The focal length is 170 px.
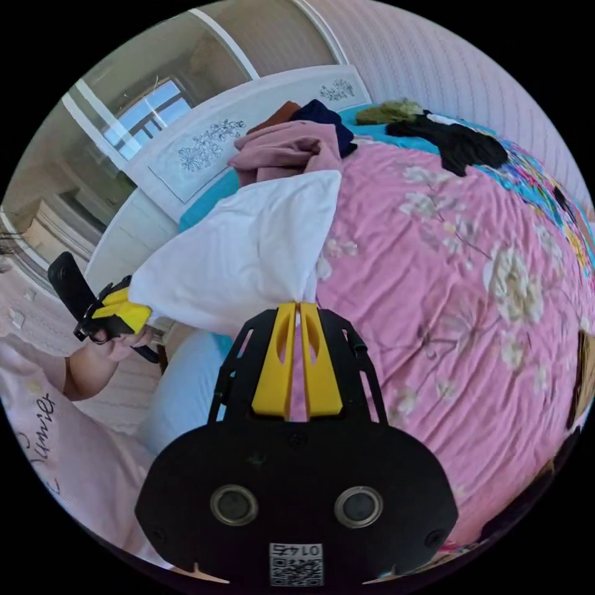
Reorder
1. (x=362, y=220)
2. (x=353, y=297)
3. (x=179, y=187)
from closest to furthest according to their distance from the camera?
1. (x=353, y=297)
2. (x=362, y=220)
3. (x=179, y=187)

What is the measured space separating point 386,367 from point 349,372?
6.14 inches

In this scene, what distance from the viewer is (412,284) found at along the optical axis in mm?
223

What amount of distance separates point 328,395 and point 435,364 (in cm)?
19.3

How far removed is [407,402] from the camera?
163 mm

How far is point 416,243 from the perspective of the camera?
0.805ft

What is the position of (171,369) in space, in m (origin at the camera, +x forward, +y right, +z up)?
(0.317, -0.289, -0.148)

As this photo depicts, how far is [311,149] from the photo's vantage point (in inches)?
14.64

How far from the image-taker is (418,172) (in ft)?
0.980

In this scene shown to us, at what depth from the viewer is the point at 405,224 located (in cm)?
26.6

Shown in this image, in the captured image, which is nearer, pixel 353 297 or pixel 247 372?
pixel 247 372

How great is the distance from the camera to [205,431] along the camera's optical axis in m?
0.044

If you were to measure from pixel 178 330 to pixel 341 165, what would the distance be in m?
1.591

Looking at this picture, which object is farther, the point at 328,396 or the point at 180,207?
the point at 180,207

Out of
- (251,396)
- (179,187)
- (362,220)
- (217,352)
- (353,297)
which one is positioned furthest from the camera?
(179,187)

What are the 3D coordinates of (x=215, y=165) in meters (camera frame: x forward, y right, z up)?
(0.668, -0.433, 0.718)

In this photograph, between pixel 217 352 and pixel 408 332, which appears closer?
pixel 408 332

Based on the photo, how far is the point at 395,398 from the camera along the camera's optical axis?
171 millimetres

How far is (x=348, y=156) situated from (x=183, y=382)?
0.751 metres

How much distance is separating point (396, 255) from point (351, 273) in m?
0.084

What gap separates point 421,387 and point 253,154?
62.6 centimetres

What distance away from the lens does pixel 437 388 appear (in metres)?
0.156

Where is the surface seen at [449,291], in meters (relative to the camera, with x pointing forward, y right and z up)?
(0.198, 0.220, 0.019)
